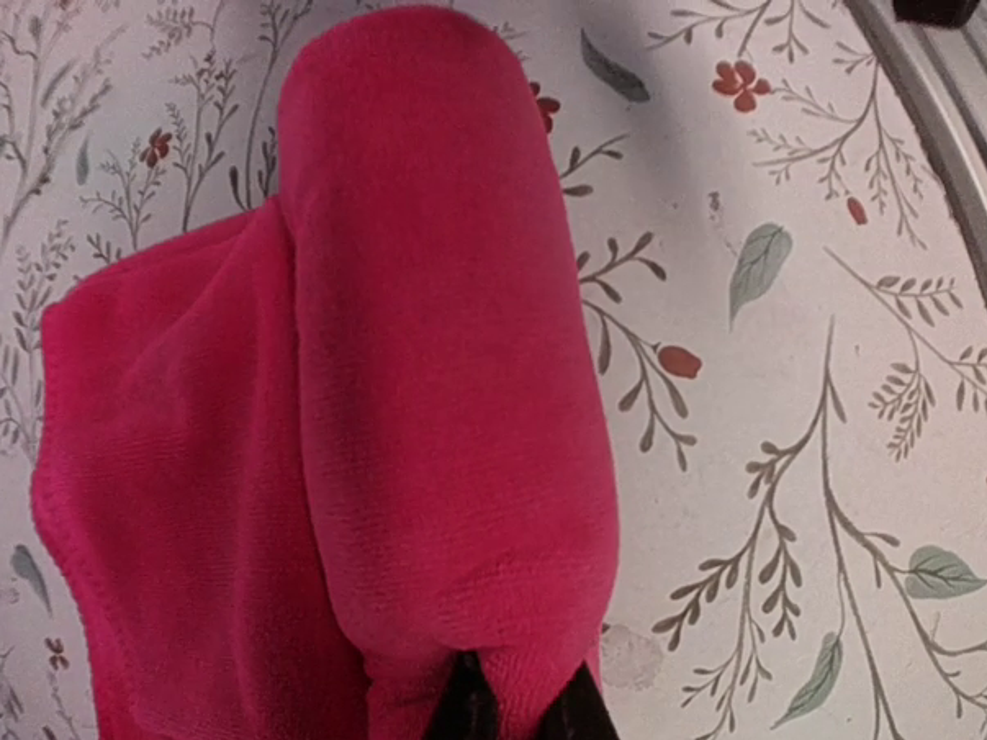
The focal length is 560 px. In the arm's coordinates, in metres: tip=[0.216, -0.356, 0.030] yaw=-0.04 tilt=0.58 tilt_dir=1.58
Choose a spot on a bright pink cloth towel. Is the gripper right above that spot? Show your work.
Bright pink cloth towel: at (324, 434)
Where the gripper would land: (520, 667)
Error right in the picture: about -0.027 m
Error up in the picture: about 0.043 m
Picture right, in the arm's axes = (cos(yaw), sin(yaw)) = (cos(-0.04), sin(-0.04)) = (0.999, -0.040)
Picture up, in the arm's axes = (-sin(yaw), cos(yaw)) = (0.040, 0.999)
Move = error right * picture right + error up * picture up = -0.027 * (0.999, -0.040) + 0.043 * (0.040, 0.999) = (-0.025, 0.044) m
Target = tip + move = (0.216, -0.356) + (-0.025, 0.044) = (0.191, -0.312) m
Distance to move = sqrt((-0.025)^2 + 0.044^2) = 0.051 m
Lined up (within 0.02 m)? 0.051 >= 0.02, so no
